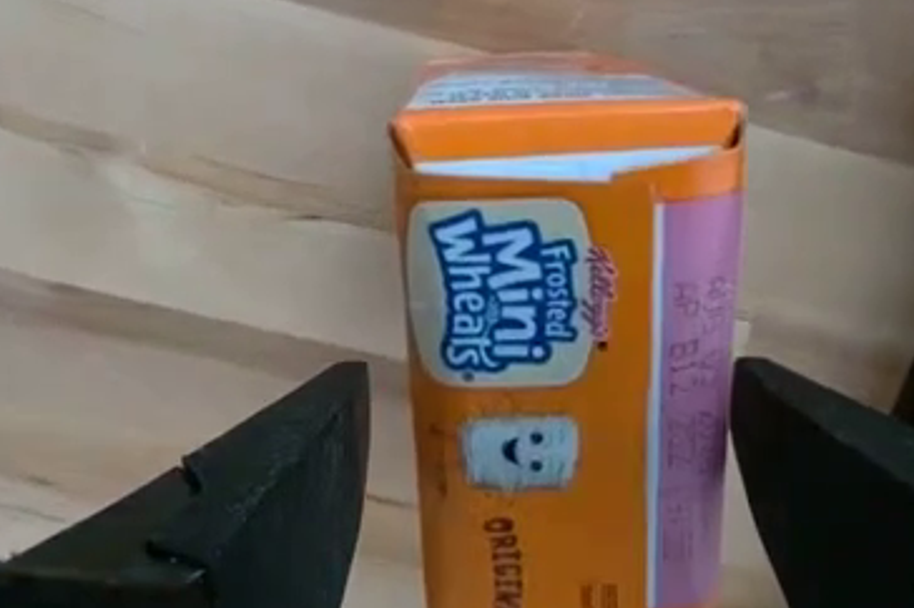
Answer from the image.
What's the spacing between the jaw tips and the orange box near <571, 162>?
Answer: About 3.4 centimeters.
